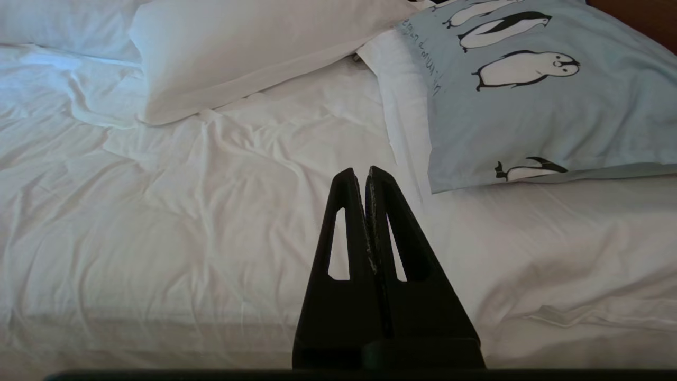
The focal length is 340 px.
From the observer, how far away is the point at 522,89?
1.330ft

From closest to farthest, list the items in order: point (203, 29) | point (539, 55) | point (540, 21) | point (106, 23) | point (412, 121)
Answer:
point (539, 55) < point (540, 21) < point (412, 121) < point (203, 29) < point (106, 23)

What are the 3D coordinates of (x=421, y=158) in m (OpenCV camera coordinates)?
(0.132, -0.053, 0.550)

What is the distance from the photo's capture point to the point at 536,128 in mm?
394

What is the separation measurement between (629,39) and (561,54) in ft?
0.253

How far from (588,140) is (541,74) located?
95 mm

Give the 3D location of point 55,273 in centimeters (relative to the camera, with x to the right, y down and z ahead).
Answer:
(-39.8, 11.5, 47.9)

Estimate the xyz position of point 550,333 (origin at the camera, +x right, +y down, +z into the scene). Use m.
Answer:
(0.256, 0.171, 0.412)

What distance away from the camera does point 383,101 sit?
0.790 m

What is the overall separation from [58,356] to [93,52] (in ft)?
2.820

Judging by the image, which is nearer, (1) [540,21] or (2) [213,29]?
(1) [540,21]

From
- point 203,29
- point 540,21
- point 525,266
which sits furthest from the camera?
point 203,29

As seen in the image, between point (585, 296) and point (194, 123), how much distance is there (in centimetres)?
73.9

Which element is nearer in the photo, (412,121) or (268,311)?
(268,311)

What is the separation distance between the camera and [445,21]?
0.633 m

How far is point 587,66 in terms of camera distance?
410 millimetres

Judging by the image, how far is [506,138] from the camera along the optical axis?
15.45 inches

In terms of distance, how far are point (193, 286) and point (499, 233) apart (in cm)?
40.3

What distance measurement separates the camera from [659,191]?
42.4 cm

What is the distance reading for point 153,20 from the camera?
840 mm

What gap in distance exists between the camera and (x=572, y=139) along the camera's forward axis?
0.395 m

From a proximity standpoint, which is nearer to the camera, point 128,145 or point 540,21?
point 540,21

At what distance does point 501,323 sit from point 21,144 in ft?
2.986
